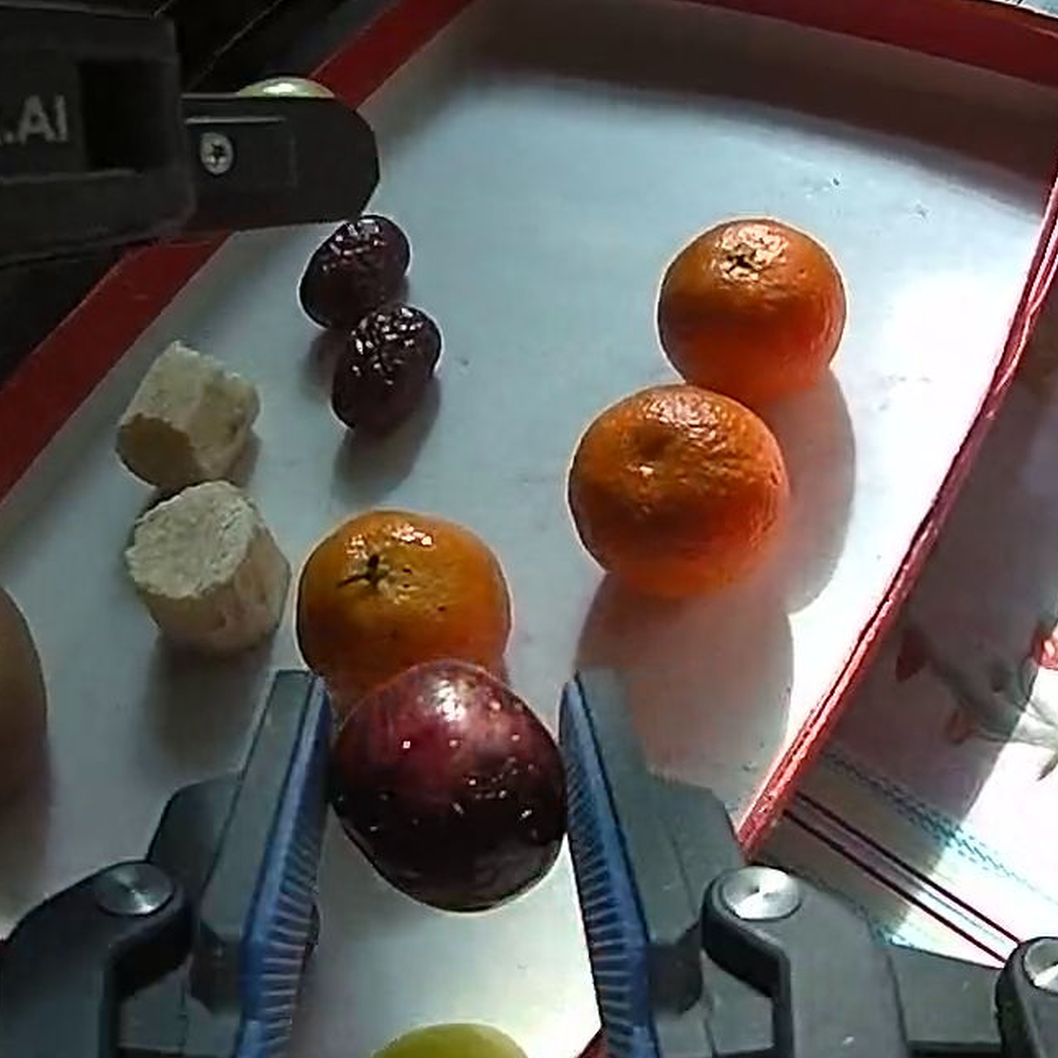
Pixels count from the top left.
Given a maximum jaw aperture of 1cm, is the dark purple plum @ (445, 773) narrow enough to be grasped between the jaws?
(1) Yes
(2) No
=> 2
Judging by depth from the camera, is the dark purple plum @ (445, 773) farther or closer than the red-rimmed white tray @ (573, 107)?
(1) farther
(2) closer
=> 2
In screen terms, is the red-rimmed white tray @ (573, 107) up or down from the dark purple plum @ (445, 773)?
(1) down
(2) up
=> 2
